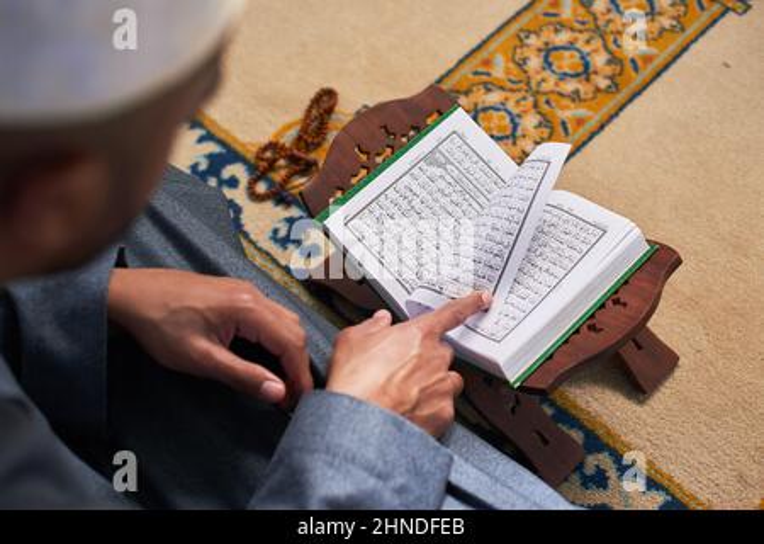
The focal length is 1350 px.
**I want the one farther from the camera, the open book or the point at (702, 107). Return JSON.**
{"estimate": "point at (702, 107)"}

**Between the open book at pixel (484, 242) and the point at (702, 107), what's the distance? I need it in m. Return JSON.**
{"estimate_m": 0.49}

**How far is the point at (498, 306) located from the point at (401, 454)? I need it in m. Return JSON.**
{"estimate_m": 0.24}

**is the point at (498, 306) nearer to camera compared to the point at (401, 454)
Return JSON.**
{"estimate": false}

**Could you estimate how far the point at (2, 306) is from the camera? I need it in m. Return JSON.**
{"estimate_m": 1.04}

